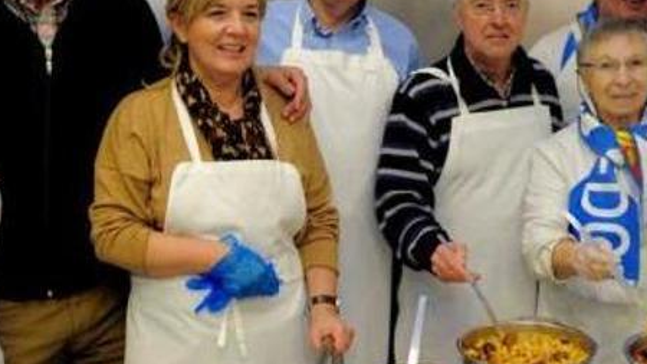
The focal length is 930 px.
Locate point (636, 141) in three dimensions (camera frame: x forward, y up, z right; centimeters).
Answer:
(176, 8, 61)

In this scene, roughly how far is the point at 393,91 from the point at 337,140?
0.16m

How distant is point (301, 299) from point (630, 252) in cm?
63

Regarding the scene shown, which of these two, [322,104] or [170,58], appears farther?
[322,104]

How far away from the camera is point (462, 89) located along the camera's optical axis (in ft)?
6.18

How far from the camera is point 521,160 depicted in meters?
1.92

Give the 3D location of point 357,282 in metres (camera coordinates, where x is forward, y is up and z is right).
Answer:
(2.10, -0.23, 0.08)

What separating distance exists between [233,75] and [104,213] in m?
0.32

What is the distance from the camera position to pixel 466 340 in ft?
4.67

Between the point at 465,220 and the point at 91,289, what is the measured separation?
30.0 inches

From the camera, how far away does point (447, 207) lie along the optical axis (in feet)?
6.41

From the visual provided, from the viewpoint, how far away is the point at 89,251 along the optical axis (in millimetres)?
1692

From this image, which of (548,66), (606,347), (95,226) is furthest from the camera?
(548,66)

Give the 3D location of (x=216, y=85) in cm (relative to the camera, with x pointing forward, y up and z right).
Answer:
(161, 17, -18)

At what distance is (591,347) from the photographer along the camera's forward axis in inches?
54.1

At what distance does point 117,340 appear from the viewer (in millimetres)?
1792

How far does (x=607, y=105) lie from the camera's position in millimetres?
1746

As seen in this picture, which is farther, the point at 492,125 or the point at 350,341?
the point at 492,125

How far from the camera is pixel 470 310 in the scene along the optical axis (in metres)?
2.01

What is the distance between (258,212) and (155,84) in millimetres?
297

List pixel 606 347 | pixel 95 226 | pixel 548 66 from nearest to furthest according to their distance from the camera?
pixel 95 226 < pixel 606 347 < pixel 548 66

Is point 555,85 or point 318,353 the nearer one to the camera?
point 318,353
